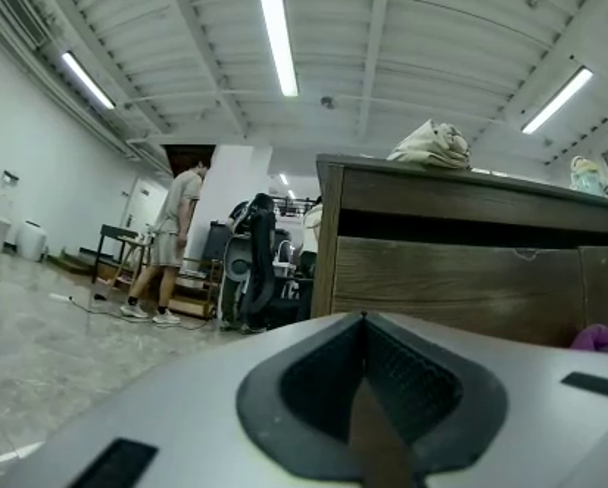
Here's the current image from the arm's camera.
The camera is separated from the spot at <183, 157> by 409 cm.
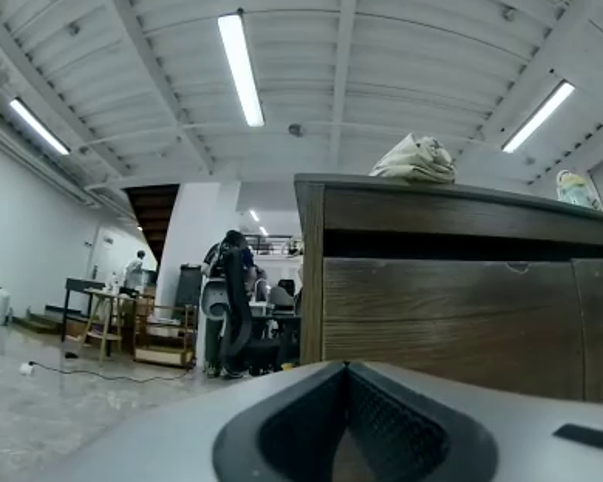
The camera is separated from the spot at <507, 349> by 18 cm.
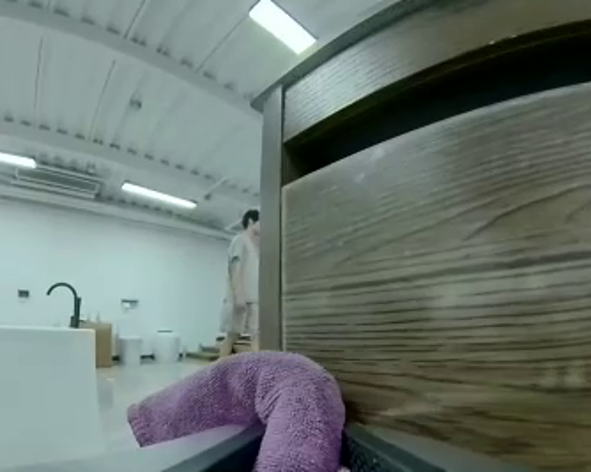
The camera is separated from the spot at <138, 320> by 418 cm.
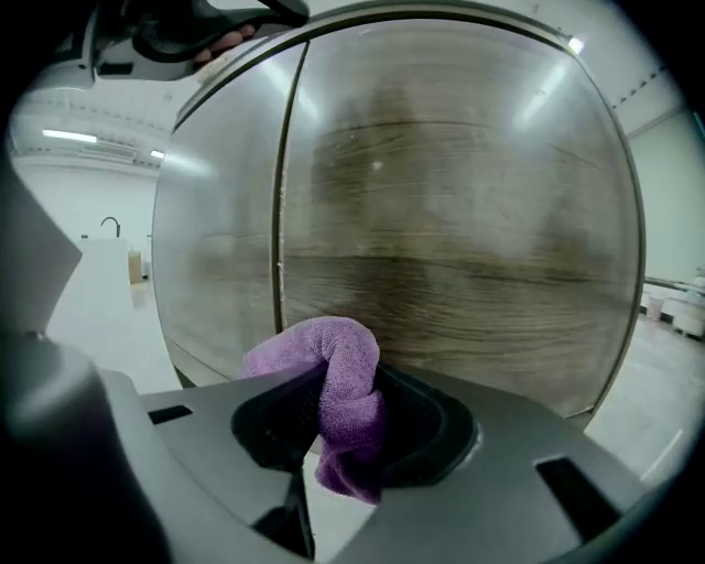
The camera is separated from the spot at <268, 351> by 10 cm.
